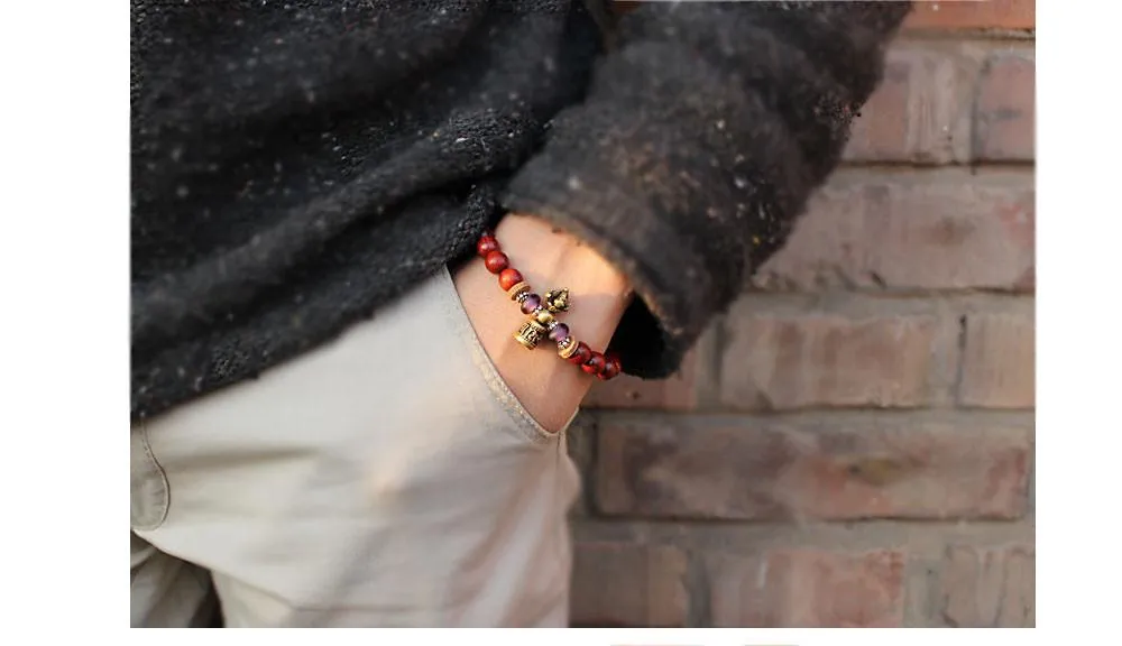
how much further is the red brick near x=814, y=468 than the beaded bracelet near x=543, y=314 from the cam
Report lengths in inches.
7.4
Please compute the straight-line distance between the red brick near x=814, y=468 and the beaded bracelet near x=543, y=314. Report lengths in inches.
10.2
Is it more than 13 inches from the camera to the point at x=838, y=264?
yep
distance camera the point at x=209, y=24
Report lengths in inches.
14.2
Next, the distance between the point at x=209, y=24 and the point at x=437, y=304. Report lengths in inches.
5.5
